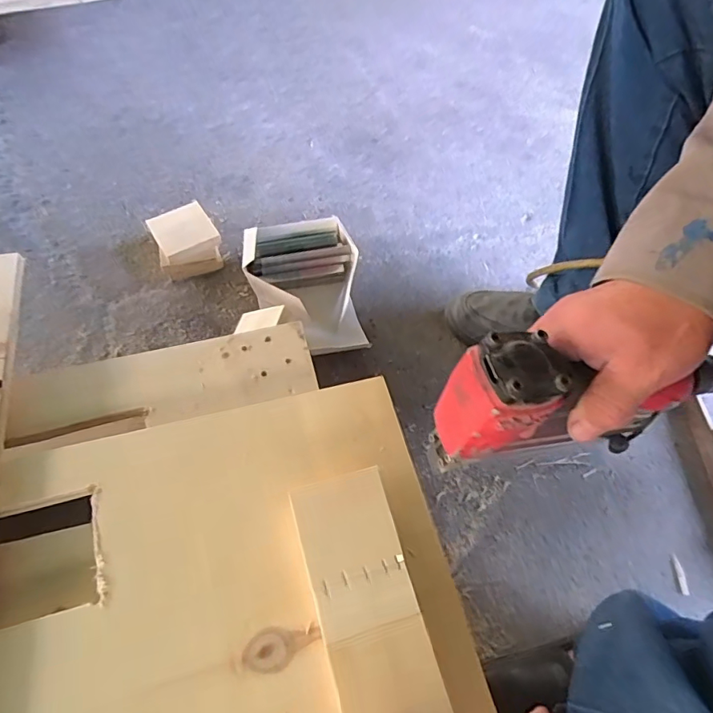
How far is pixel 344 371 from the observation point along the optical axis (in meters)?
0.595

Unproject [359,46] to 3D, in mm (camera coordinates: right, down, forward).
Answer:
(5, -606, 977)

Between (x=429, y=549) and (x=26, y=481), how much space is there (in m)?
0.332

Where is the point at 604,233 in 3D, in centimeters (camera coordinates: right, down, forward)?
(25.5, -12.6, 51.5)

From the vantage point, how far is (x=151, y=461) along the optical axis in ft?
1.370

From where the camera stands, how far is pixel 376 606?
0.360 m

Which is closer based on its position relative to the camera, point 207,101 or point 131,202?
point 131,202

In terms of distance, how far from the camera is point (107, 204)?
729 mm

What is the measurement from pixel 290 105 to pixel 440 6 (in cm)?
47.0

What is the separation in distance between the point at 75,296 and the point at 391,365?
42.3 centimetres

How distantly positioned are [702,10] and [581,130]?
0.154 metres

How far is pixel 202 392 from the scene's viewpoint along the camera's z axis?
0.482 meters

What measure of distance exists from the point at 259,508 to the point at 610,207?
0.440m

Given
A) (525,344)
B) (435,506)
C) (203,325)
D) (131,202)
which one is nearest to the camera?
(525,344)

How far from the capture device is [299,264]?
650 millimetres

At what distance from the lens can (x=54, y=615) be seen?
36.2 cm

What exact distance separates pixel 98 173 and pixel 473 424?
0.722m

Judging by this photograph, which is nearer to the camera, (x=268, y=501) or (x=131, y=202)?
(x=268, y=501)

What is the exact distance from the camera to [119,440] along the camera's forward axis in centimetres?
42.7

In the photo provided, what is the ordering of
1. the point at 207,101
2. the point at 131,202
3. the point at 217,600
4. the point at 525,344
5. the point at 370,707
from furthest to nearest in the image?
the point at 207,101
the point at 131,202
the point at 217,600
the point at 370,707
the point at 525,344

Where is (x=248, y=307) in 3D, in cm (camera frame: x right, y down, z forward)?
(-14.2, -6.5, 65.8)

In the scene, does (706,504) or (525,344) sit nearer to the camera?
(525,344)

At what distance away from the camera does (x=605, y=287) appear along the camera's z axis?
311mm
